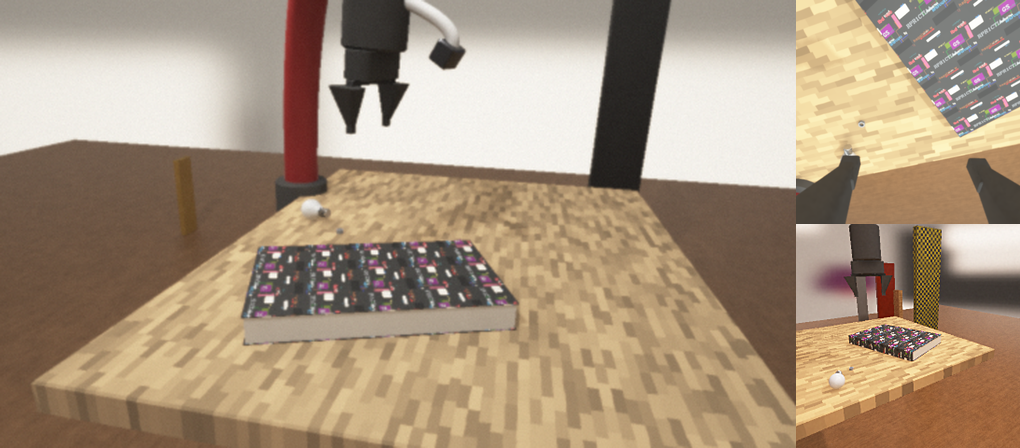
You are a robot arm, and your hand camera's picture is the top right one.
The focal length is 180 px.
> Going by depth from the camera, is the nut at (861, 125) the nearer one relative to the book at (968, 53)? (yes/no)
No.
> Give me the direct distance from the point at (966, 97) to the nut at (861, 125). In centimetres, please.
16.2 cm
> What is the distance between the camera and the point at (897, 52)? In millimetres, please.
The point at (897, 52) sits about 196 mm away.
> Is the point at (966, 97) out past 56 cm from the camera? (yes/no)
No.
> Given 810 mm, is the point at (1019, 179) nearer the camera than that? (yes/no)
No.
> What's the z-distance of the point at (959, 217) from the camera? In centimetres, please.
It's roughly 209.1 cm from the lens.
